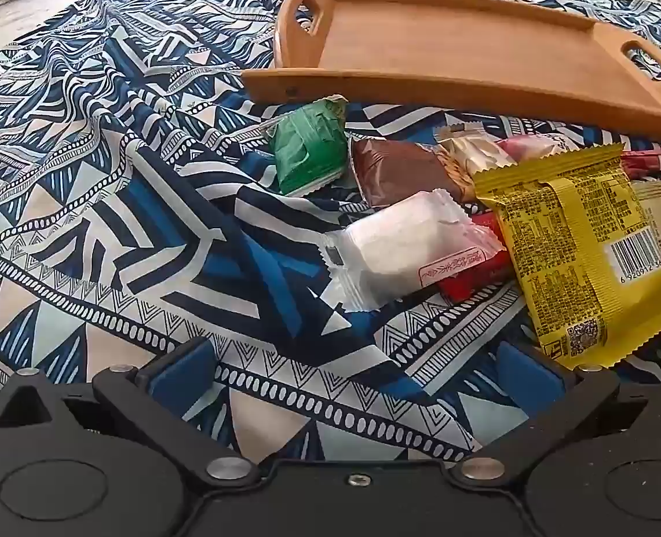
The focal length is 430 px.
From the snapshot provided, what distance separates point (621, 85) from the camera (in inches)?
11.75

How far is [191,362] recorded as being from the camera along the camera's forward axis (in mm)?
121

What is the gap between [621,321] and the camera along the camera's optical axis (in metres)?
0.135

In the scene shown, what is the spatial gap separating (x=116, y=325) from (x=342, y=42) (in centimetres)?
28.6

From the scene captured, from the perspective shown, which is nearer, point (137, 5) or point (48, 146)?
point (48, 146)

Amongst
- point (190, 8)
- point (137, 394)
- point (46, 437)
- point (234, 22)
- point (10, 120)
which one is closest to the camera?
point (46, 437)

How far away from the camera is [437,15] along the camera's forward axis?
37.7cm

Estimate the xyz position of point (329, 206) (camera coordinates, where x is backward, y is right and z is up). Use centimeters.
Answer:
(-18.7, -0.1, 2.7)

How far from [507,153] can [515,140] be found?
0.054ft

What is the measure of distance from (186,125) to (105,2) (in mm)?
498

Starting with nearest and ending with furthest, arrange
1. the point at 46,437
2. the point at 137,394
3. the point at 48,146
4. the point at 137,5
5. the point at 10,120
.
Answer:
the point at 46,437
the point at 137,394
the point at 48,146
the point at 10,120
the point at 137,5

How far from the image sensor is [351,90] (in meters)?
0.247

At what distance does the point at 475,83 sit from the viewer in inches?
9.30

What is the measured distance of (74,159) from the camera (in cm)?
22.5

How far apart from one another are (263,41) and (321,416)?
0.300 metres

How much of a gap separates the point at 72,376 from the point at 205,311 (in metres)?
0.060

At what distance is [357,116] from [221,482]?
0.741ft

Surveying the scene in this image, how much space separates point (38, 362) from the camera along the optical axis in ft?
0.469

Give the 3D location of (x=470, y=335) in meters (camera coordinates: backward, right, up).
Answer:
(-0.151, 0.051, -0.025)

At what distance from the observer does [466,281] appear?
159mm

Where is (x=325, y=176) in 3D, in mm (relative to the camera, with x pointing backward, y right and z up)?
(-198, -3, 43)

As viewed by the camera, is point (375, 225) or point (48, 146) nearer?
point (375, 225)

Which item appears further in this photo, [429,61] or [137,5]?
[137,5]
